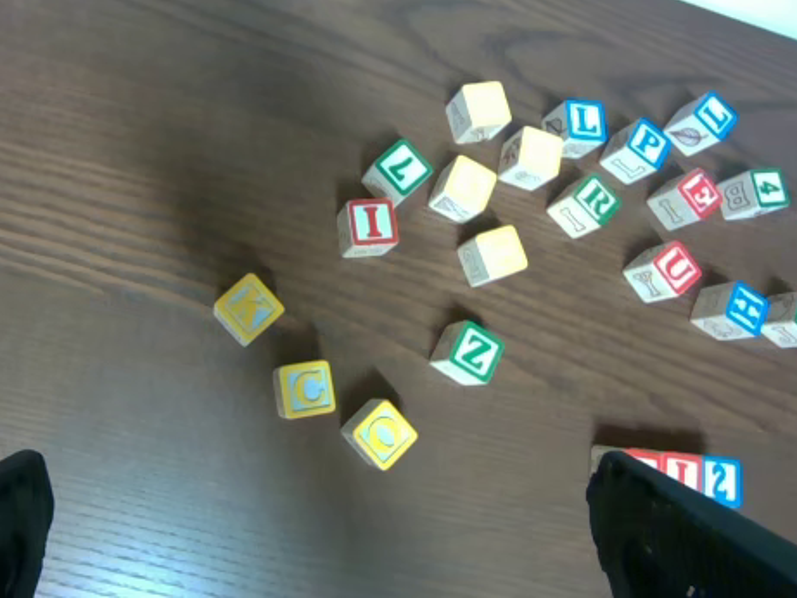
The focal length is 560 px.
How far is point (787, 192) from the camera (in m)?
0.457
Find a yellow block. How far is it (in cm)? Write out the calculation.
Location: (301, 382)
Endpoints: (275, 394), (333, 385)
Span in pixels = √((333 - 275)² + (394 - 385)²) = 59 px
Actual span ≈ 3.4 cm
Depth = focal length × actual span / span in pixels = 560 × 3.4 / 59 = 32.3 cm
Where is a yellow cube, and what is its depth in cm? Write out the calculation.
Location: (248, 310)
Endpoints: (227, 327), (268, 290)
Span in pixels = √((268 - 227)² + (327 - 290)²) = 55 px
Actual span ≈ 3.2 cm
Depth = focal length × actual span / span in pixels = 560 × 3.2 / 55 = 32.6 cm
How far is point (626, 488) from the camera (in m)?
0.085
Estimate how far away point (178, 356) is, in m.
0.341
